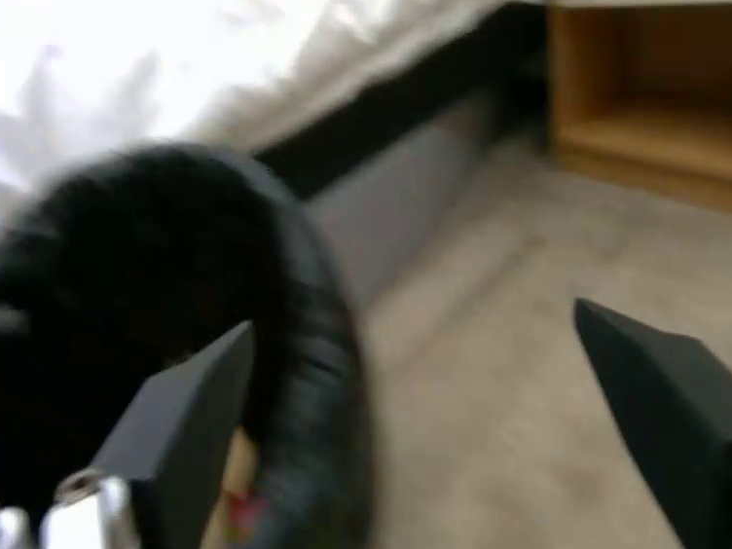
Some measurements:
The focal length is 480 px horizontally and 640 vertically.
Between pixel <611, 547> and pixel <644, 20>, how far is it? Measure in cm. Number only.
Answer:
93.8
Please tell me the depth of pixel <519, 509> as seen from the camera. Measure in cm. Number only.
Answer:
55.2
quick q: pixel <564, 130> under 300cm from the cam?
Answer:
yes
